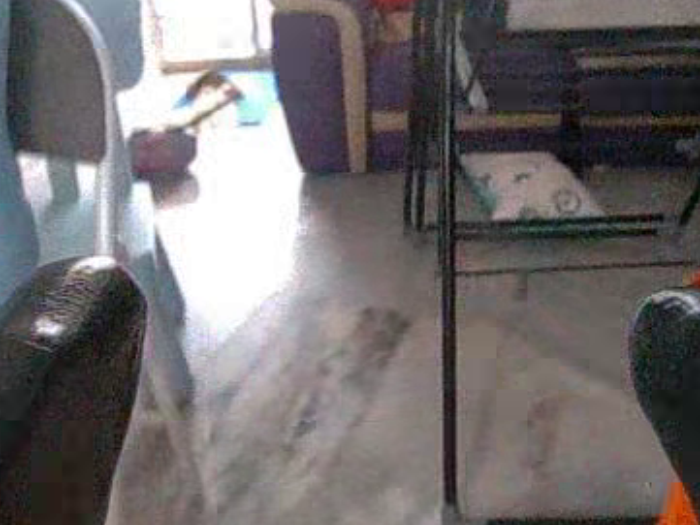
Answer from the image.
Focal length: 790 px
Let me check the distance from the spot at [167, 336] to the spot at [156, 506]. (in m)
roughly 0.253 m

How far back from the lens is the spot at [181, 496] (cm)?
I'd estimate 106.9 cm.

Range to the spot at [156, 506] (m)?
About 1.059 m from the camera.

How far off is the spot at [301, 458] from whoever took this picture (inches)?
Estimated at 43.9 in.

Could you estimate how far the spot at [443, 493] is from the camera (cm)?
Maybe 96.0 cm.

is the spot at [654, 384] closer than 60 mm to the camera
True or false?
false

